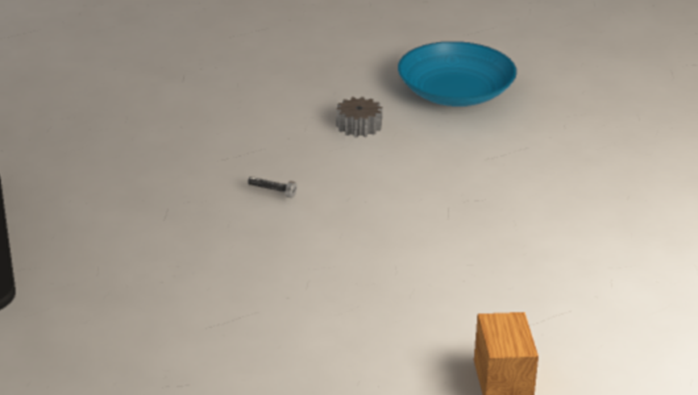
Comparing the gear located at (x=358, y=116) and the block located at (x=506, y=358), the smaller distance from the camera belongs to the block.
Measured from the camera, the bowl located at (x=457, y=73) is 1.52 m away.
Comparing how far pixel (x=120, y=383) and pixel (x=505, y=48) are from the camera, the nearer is pixel (x=120, y=383).
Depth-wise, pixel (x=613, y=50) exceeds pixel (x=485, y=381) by 0.48 m.
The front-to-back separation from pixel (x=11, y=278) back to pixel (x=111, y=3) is 0.45 m.
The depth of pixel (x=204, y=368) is 1.13 m.
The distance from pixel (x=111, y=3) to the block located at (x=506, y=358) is 0.77 m.
